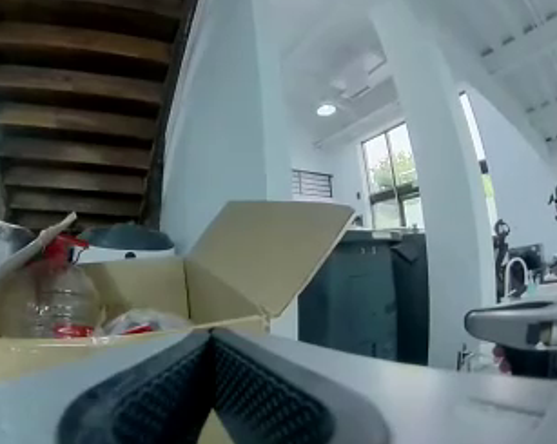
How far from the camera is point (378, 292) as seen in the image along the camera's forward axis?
3.714ft

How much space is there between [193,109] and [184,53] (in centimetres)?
34.6

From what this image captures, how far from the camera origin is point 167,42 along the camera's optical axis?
1346 millimetres

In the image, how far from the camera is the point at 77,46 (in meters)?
1.049

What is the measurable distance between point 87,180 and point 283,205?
1.825m

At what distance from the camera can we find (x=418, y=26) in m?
1.206

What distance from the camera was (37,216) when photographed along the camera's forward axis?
5.641ft

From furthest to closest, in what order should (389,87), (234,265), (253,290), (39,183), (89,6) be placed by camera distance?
(389,87), (39,183), (89,6), (234,265), (253,290)

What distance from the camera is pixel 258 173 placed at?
836 mm

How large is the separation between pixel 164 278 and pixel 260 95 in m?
0.696

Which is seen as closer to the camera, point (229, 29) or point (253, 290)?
point (253, 290)

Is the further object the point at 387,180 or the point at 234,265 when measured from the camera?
the point at 387,180

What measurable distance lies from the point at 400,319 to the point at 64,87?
7.415 feet

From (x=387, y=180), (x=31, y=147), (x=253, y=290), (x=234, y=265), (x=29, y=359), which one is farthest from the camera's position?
(x=387, y=180)

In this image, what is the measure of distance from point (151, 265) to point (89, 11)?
1413 mm

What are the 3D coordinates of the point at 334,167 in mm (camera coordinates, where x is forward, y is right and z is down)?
(7033, 1447, -1358)

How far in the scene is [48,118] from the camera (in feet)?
4.168

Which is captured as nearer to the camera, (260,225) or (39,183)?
(260,225)

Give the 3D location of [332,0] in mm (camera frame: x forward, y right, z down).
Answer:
(3563, 1023, -3327)

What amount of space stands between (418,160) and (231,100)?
0.912m

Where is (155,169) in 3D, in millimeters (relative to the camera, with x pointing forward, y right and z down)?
(1944, -945, -410)

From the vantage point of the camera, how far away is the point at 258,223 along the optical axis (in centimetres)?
72.1

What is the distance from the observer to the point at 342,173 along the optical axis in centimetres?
703.8
